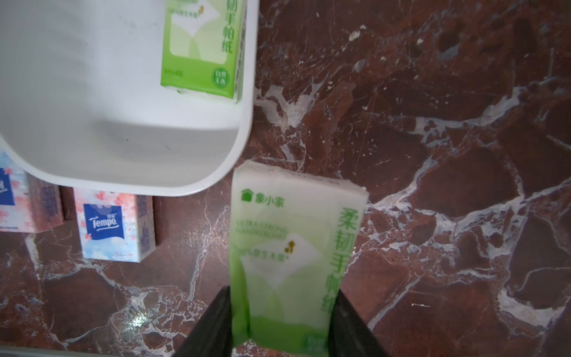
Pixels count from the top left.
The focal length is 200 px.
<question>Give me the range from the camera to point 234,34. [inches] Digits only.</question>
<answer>5.4</answer>
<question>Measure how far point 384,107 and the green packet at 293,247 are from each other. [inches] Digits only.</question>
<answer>5.9</answer>
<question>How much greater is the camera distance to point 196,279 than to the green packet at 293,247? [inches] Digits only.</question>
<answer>5.0</answer>
